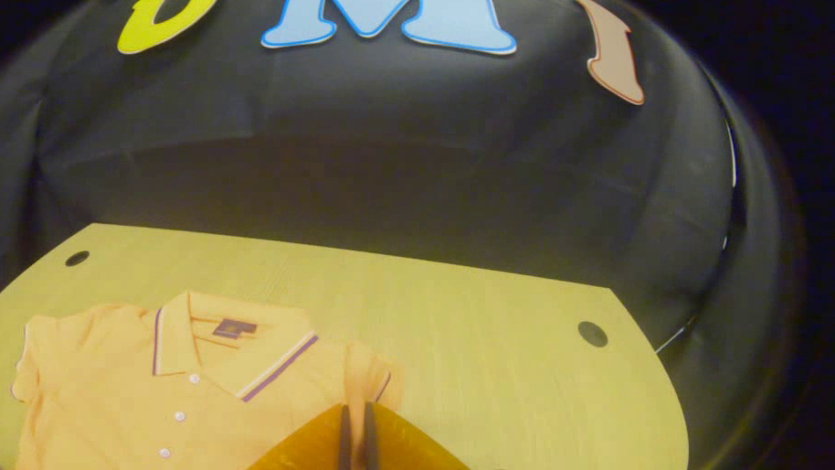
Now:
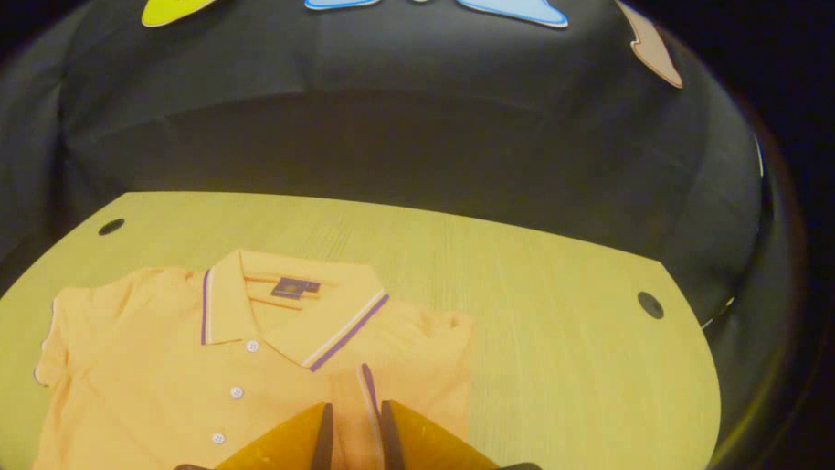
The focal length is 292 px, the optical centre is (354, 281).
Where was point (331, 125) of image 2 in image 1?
[276, 170]
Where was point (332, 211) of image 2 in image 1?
[275, 253]
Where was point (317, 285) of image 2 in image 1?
[254, 326]
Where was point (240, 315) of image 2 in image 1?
[186, 350]
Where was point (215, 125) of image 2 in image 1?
[173, 165]
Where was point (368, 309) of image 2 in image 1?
[296, 348]
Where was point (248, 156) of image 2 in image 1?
[202, 197]
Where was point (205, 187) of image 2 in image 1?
[163, 225]
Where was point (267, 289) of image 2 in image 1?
[210, 328]
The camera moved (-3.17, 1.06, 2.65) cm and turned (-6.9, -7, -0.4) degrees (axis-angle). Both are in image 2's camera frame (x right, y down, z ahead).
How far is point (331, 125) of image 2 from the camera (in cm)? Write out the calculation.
Match in image 1: (276, 170)
Lens distortion: too large to triangulate
Depth ≈ 32.3 cm
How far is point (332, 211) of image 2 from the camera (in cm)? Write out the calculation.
Match in image 1: (275, 253)
Lens distortion: too large to triangulate
Depth ≈ 37.1 cm
